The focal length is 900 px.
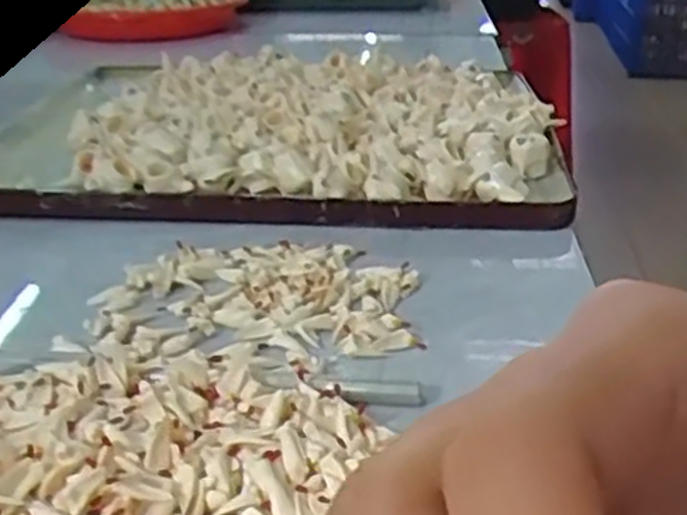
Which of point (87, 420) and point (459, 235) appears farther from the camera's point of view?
point (459, 235)

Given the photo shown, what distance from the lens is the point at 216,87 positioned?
1.761ft

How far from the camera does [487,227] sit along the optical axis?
39.3cm

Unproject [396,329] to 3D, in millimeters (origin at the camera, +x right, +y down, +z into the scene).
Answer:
(18, 25, 313)

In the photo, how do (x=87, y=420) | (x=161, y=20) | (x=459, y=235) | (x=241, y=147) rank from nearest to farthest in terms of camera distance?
(x=87, y=420)
(x=459, y=235)
(x=241, y=147)
(x=161, y=20)

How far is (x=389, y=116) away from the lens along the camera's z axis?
48.4cm

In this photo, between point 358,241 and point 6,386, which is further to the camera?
point 358,241

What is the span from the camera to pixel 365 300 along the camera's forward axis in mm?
339

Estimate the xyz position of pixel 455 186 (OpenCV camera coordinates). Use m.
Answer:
(0.051, -0.032, 0.407)

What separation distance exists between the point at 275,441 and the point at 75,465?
0.172 feet

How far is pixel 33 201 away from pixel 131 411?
18.6 cm

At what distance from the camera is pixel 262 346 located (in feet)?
1.012

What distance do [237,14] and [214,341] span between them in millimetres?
589

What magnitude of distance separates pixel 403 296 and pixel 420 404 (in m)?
0.073

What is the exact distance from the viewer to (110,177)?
16.09 inches

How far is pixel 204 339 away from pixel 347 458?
91 mm

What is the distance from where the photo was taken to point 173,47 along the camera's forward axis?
798 millimetres

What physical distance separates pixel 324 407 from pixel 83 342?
0.102 m

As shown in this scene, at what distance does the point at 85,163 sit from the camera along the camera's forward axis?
0.418 meters

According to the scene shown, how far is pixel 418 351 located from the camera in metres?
0.306

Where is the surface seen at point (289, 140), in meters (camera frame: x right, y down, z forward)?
(-0.027, -0.058, 0.445)

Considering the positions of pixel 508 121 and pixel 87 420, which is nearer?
pixel 87 420

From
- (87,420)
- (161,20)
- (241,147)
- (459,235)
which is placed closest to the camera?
(87,420)
